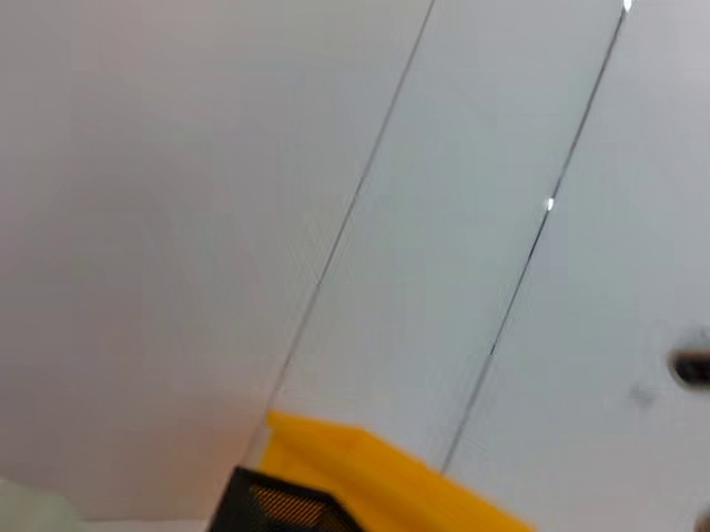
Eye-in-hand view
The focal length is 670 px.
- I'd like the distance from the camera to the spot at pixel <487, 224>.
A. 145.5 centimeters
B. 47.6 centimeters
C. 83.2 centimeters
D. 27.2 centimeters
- C
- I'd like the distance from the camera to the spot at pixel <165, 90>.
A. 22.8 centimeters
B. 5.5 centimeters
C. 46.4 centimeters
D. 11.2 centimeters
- C
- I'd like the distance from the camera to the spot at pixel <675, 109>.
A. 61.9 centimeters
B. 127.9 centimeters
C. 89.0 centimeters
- C
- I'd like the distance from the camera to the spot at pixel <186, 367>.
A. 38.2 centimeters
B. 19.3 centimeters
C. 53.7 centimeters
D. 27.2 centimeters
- C
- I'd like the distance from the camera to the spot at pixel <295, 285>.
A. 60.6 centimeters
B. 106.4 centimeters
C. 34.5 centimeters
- A
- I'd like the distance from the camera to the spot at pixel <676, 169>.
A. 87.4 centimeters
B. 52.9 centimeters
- A
